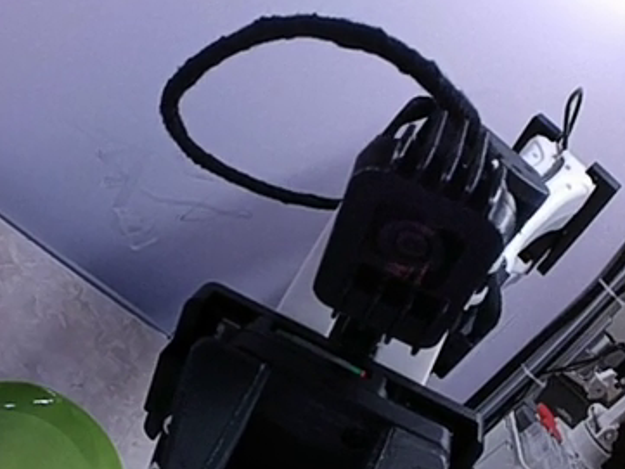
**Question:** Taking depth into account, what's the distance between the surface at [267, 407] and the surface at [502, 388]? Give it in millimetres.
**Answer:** Approximately 661mm.

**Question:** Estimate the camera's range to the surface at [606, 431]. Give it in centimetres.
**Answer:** Approximately 122.6cm.

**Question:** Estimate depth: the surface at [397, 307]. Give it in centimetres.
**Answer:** Approximately 14.0cm.

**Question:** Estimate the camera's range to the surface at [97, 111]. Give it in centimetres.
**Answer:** Approximately 67.4cm.

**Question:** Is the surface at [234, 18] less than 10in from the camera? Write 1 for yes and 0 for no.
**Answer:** 0

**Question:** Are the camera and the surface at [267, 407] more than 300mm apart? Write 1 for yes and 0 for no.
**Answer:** 0

